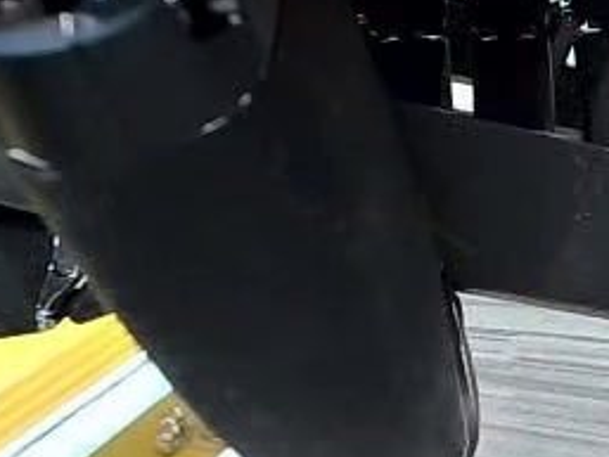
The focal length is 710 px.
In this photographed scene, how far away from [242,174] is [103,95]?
16 millimetres

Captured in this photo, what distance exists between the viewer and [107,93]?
72 millimetres

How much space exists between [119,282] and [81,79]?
27mm

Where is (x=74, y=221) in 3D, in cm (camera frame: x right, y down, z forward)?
(-2.4, -0.1, 8.3)

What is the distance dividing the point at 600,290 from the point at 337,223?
41mm

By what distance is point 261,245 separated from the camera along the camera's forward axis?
8.5cm

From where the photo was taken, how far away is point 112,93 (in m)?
0.072

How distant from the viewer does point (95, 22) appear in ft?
0.225

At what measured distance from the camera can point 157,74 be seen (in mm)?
71

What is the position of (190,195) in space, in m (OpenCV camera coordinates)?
(-0.012, -0.004, 0.080)

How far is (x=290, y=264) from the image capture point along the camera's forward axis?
0.087 meters

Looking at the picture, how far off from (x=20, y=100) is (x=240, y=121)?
0.020 metres

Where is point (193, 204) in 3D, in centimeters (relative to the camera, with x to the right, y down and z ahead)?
(-1.2, -0.3, 8.1)

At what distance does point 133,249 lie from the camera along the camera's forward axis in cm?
8.5

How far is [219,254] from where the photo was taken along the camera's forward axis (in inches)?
3.38

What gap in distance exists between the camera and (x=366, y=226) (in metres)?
0.087
